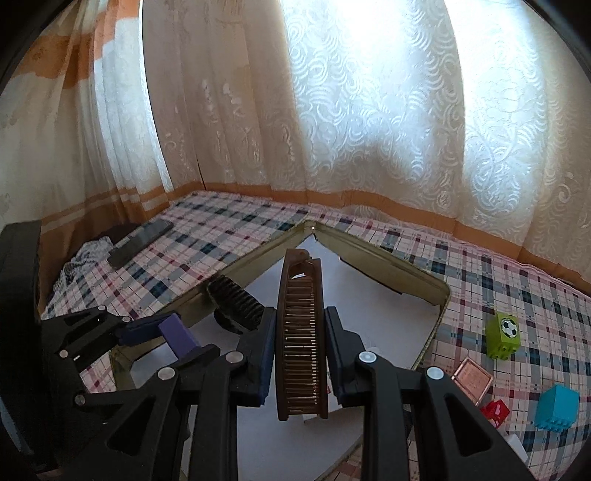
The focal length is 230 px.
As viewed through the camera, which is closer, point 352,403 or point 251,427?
point 352,403

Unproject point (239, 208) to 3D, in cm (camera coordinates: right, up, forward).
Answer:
(-12.3, 9.7, 45.8)

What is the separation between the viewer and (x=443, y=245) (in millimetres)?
311

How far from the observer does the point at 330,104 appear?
294 millimetres

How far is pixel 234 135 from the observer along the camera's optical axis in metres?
0.418

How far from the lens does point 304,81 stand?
0.272m

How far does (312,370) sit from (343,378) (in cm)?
2.9

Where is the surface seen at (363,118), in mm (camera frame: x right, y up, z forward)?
(106, 223, 311)

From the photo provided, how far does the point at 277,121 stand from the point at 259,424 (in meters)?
0.419

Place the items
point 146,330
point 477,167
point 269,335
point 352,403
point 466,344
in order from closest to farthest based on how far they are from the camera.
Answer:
point 352,403 < point 269,335 < point 146,330 < point 466,344 < point 477,167

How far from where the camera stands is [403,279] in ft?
0.750

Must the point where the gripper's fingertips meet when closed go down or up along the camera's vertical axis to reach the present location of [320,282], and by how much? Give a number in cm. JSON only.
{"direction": "up", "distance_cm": 2.1}

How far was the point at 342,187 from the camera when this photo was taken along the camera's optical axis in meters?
0.397

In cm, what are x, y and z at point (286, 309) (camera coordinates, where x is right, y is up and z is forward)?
(-0.6, -2.9, 11.8)

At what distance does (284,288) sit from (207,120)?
1.563ft

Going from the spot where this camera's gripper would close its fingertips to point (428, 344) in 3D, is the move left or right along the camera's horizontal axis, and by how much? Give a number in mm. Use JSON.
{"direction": "right", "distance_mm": 102}

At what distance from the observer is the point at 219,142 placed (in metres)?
0.446

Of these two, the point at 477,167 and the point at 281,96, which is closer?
the point at 477,167

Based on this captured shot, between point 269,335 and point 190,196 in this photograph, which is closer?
point 269,335

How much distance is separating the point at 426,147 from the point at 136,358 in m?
0.450

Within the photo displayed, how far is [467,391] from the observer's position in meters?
0.128

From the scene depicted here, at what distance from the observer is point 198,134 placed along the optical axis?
45.2 cm

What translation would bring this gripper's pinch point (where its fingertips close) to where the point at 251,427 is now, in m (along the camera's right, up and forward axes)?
(-0.038, -0.102, 0.012)

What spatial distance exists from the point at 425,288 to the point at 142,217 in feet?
3.327

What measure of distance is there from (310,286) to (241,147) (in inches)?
16.21

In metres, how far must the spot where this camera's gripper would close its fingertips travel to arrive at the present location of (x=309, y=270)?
0.028

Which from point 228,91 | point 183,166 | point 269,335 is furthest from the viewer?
point 183,166
